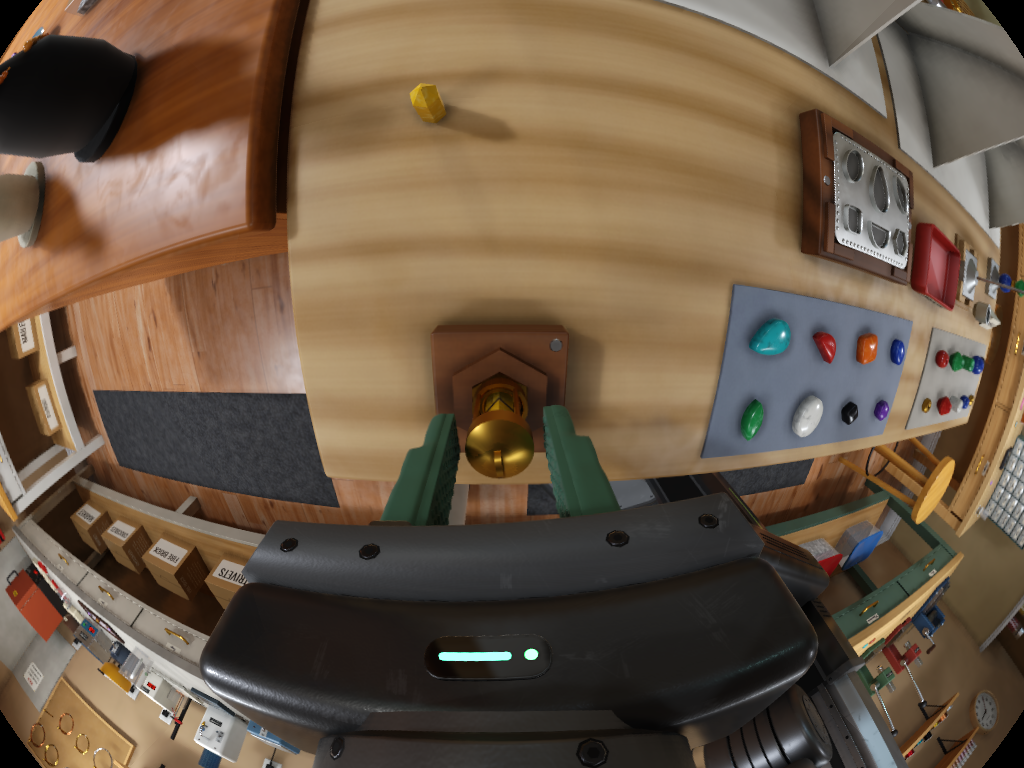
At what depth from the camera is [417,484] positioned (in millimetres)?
109

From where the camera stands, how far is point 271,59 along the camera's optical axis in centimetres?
12.2

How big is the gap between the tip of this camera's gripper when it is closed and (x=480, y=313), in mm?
71

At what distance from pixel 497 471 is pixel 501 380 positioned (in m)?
0.060

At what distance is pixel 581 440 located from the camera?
0.418 ft

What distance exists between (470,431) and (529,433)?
23mm

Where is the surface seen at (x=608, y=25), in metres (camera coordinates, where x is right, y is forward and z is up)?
(0.057, 0.136, 0.211)

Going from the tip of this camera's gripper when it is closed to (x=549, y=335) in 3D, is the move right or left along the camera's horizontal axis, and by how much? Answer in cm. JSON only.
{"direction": "right", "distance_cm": 2.4}

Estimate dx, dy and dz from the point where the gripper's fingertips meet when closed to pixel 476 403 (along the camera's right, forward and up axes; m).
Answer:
(-0.011, 0.005, 0.011)

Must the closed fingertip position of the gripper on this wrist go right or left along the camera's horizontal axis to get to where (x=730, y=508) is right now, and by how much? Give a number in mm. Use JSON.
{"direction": "right", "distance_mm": 54}

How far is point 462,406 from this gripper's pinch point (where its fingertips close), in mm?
37

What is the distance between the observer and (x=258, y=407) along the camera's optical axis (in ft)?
3.740

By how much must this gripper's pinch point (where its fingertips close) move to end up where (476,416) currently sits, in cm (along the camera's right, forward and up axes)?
(-1.0, -0.7, 0.6)

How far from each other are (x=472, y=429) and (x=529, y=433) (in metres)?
0.023

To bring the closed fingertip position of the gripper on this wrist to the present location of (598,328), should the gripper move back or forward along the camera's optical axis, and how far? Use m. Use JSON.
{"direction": "forward", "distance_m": 0.042}

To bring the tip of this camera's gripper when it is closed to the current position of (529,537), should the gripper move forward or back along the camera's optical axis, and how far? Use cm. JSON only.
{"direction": "back", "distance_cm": 9.3}

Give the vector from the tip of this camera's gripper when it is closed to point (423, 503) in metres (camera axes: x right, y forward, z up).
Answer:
(-0.021, -0.061, -0.015)

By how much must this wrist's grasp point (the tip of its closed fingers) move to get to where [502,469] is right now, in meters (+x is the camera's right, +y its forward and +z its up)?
(0.002, -0.031, -0.011)

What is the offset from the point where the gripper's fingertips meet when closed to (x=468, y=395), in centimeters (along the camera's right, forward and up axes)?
(-1.8, 2.7, 1.4)

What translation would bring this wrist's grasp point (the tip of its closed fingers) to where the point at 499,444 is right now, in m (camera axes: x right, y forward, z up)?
(0.000, -0.024, -0.003)
